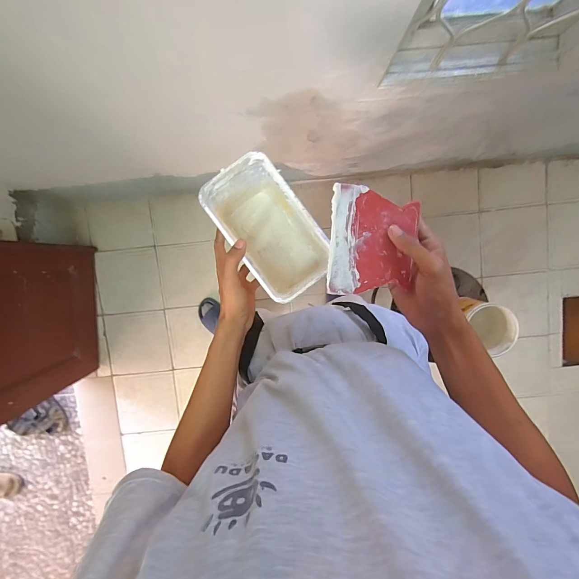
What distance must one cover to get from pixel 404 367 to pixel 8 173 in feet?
5.140

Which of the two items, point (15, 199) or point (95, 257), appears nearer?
point (15, 199)

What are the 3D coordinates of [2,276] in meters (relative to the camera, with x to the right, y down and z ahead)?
(-0.955, -0.044, 1.077)

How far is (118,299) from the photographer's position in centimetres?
156.7

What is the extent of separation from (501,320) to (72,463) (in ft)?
6.937

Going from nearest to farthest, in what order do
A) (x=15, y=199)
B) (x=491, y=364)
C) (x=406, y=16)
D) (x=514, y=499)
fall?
(x=514, y=499) < (x=491, y=364) < (x=406, y=16) < (x=15, y=199)

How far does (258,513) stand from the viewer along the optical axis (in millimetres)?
211

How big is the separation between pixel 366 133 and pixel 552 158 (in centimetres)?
109.8

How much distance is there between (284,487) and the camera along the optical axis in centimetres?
23.0

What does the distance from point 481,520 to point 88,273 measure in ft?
5.569

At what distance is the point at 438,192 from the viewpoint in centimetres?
149.1

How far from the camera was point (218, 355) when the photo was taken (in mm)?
452

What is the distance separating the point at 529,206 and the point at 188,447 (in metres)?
1.767

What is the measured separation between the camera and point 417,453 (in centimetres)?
24.3

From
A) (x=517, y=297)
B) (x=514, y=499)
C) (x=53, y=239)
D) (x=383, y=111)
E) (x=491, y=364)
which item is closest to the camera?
(x=514, y=499)

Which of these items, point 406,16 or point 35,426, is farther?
point 35,426

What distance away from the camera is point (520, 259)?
155.5 cm

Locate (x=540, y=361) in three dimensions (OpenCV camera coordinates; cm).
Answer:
(123.3, 35.2, 158.7)

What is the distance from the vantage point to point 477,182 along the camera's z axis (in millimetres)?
1487

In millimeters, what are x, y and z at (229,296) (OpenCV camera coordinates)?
(-85, 10, 454)

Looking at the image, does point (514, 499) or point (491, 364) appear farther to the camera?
point (491, 364)

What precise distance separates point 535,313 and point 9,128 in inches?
92.97

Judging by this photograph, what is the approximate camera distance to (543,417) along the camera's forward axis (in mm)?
1621
